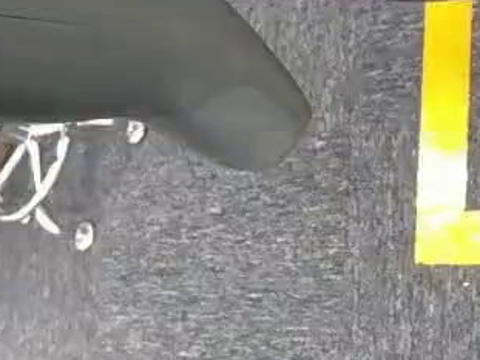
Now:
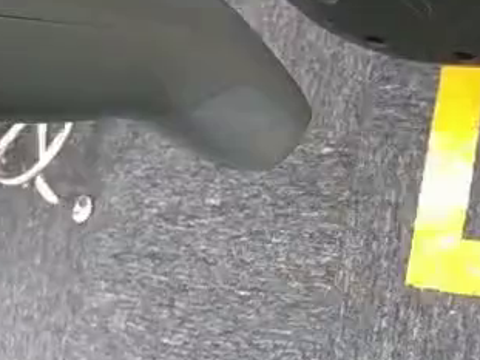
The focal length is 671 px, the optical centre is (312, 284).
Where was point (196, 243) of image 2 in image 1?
[202, 253]
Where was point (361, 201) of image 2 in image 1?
[360, 188]
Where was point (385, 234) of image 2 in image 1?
[388, 217]
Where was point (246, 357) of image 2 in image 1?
[265, 359]
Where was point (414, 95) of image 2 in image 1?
[399, 77]
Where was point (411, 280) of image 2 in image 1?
[420, 258]
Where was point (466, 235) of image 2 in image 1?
[470, 206]
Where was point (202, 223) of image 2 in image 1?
[206, 232]
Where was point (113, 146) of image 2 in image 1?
[108, 169]
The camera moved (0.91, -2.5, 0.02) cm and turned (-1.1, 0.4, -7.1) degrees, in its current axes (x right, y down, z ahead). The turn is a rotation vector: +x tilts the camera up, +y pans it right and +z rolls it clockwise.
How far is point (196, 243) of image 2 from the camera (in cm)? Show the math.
Match in image 1: (202, 253)
Lens distortion: small
Corrected for the turn = (202, 253) rotated by (1.1, -0.4, 7.1) degrees = (203, 226)
Shift in y = 226 − 243 = -17 px
Pixels from centre = 226 − 284 = -58 px
Depth = (focal length × move down − pixels from centre × move ahead) ÷ shift = (671 × (-2.5) − (-58) × 0.02) ÷ (-17) = (-1677.5 − (-1.16)) ÷ (-17) = -1676.34 ÷ (-17) = 98.6 cm
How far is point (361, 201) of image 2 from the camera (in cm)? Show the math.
Match in image 1: (360, 188)
Lens distortion: small
Corrected for the turn = (360, 188) rotated by (1.1, -0.4, 7.1) degrees = (368, 181)
Shift in y = 181 − 201 = -20 px
Pixels from centre = 181 − 284 = -103 px
Depth = (focal length × move down − pixels from centre × move ahead) ÷ shift = (671 × (-2.5) − (-103) × 0.02) ÷ (-20) = (-1677.5 − (-2.06)) ÷ (-20) = -1675.44 ÷ (-20) = 83.8 cm
